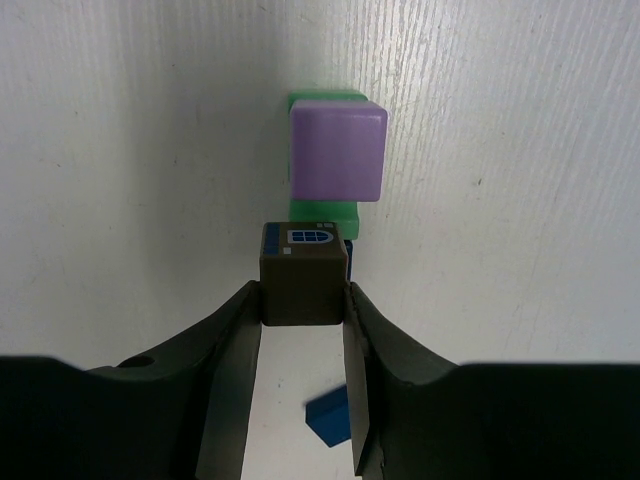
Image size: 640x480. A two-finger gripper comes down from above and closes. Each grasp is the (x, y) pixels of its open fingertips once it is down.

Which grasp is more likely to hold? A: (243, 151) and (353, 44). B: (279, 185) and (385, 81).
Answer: B

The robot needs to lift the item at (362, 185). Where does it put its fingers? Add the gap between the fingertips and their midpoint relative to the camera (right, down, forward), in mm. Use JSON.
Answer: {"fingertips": [[265, 139], [402, 140]], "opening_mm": 52, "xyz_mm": [5, -40, 149]}

